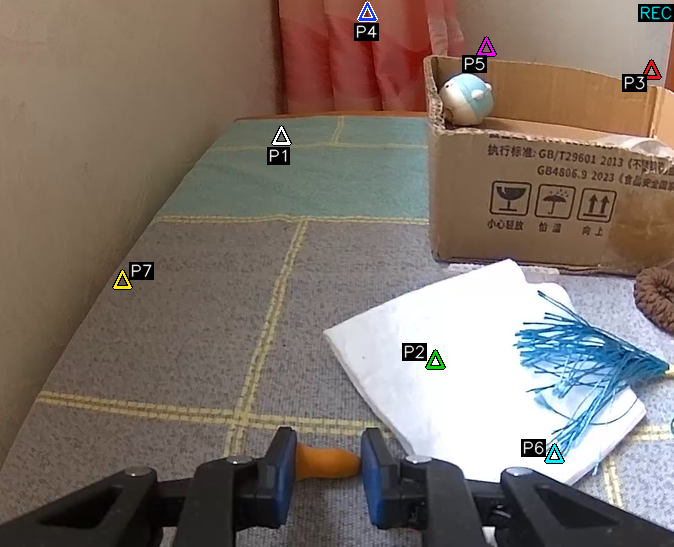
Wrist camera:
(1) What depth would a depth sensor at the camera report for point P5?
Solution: From the lens, point P5 is about 1037 mm away.
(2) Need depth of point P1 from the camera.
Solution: Point P1 lies at roughly 428 mm from the camera.
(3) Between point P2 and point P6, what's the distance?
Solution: The vector from point P2 to point P6 has a length of 59 mm.
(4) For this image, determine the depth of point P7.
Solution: Relative to the camera, point P7 sits at a depth of 264 mm.
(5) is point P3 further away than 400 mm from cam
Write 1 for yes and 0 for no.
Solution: 1
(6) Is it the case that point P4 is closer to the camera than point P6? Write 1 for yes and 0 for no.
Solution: 0
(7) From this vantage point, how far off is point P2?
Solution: The range from the camera to point P2 is 176 mm.
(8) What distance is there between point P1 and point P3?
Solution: The distance from point P1 to point P3 is 1163 mm.
